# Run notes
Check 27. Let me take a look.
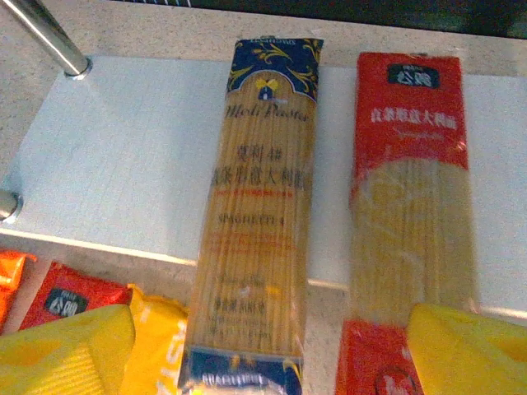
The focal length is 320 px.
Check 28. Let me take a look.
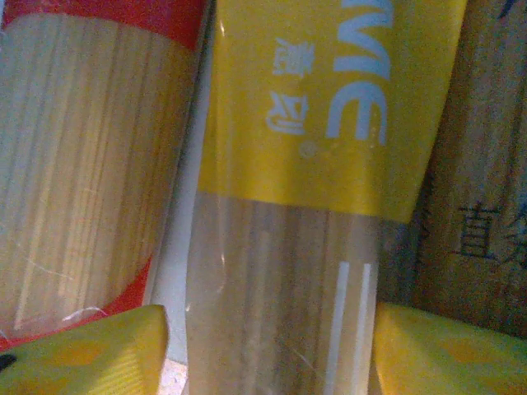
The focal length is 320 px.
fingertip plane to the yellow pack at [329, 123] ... 1.1 cm
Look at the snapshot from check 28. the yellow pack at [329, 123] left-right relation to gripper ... Right
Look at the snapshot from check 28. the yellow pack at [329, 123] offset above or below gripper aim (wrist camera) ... Up 5.4 cm
